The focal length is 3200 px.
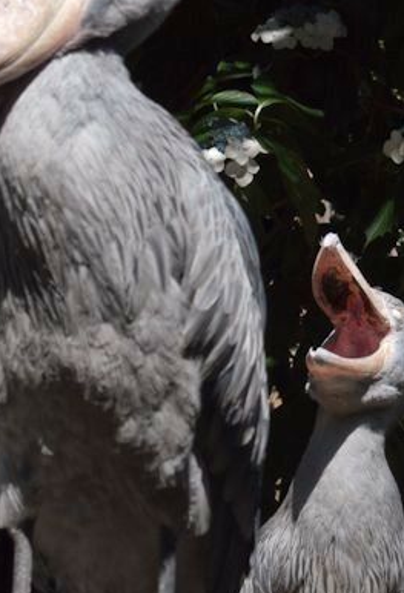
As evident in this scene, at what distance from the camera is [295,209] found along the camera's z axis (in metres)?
6.70

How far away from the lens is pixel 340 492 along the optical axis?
5.51 metres

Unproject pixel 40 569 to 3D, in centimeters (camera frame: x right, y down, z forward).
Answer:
(-26, 44, 511)

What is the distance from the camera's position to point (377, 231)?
645 cm

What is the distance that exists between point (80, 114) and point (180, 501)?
64 centimetres

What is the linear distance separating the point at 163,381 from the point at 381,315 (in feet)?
3.29

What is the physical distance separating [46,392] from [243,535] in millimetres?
671

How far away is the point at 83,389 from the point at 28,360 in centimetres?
9

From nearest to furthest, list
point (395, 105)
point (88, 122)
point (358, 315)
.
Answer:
point (88, 122), point (358, 315), point (395, 105)

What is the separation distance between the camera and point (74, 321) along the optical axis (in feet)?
14.5

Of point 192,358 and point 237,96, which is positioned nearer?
point 192,358

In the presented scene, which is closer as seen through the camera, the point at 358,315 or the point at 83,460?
the point at 83,460

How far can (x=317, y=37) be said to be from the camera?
257 inches

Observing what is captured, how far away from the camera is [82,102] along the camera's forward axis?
14.5 feet

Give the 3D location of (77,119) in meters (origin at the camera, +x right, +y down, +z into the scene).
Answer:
(-0.17, -0.24, 4.39)

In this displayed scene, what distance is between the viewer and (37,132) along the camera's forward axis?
171 inches

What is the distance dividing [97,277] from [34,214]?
12cm

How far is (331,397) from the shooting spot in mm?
5461

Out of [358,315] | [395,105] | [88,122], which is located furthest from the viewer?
[395,105]

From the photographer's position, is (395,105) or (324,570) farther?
(395,105)

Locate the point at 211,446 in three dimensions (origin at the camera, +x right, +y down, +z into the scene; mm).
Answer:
(14, 226, 4822)

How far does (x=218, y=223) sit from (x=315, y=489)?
1009 millimetres

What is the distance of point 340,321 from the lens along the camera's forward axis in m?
5.47
